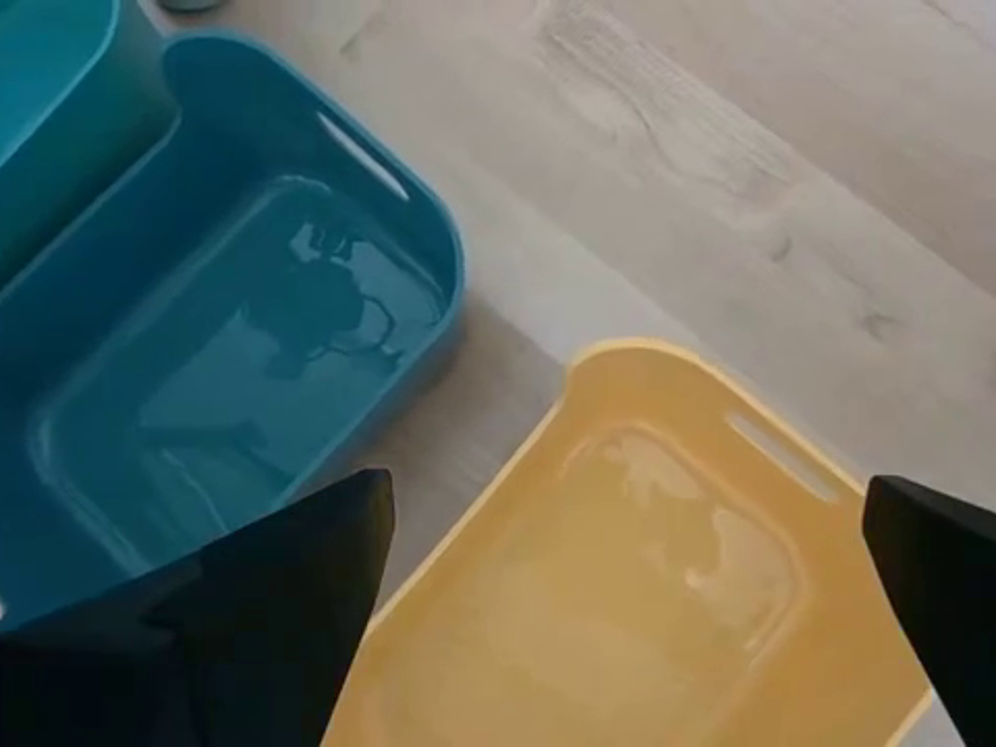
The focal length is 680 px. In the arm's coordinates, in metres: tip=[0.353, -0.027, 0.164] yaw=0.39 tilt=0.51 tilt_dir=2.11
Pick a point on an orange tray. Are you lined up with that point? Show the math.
Orange tray: pixel (642, 604)
Spot straight below the gripper: (628, 483)
Offset right in the picture ≈ 0.005 m
Offset up in the picture ≈ -0.049 m
Picture right, in the arm's axes = (cos(yaw), sin(yaw)) = (cos(0.39), sin(0.39)) = (0.925, 0.380)
Picture up, in the arm's axes = (-sin(yaw), cos(yaw)) = (-0.380, 0.925)
Move = offset right × picture right + offset up × picture up = 0.005 × (0.925, 0.380) + (-0.049) × (-0.380, 0.925) = (0.023, -0.043) m
Goal = tip + move = (0.353, -0.027) + (0.023, -0.043) = (0.376, -0.070) m
Distance to move = √(0.023² + (-0.043)²) = 0.049 m
Lined up (within 0.02 m)? 0.049 ≥ 0.02, so no
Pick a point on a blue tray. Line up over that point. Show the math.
Blue tray: pixel (223, 328)
Spot straight below the gripper: (628, 483)
Offset right in the picture ≈ -0.176 m
Offset up in the picture ≈ 0.066 m
Picture right, in the arm's axes = (cos(yaw), sin(yaw)) = (cos(0.39), sin(0.39)) = (0.925, 0.380)
Picture up, in the arm's axes = (-sin(yaw), cos(yaw)) = (-0.380, 0.925)
Move = offset right × picture right + offset up × picture up = -0.176 × (0.925, 0.380) + 0.066 × (-0.380, 0.925) = (-0.188, -0.006) m
Goal = tip + move = (0.353, -0.027) + (-0.188, -0.006) = (0.165, -0.033) m
Distance to move = √((-0.188)² + (-0.006)²) = 0.188 m
Already lined up (within 0.02 m)? 0.188 ≥ 0.02, so no
